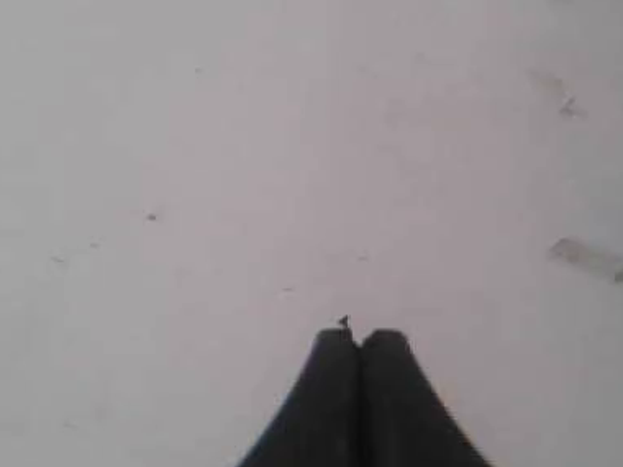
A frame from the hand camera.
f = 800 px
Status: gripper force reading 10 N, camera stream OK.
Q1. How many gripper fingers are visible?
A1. Two fingers

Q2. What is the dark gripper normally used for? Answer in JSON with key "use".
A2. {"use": "grasping and holding objects"}

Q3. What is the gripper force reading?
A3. 10 N

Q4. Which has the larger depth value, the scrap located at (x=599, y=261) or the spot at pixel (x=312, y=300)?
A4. The scrap located at (x=599, y=261)

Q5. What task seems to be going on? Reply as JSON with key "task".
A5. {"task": "unclear, perhaps clearing small bits off a pale surface"}

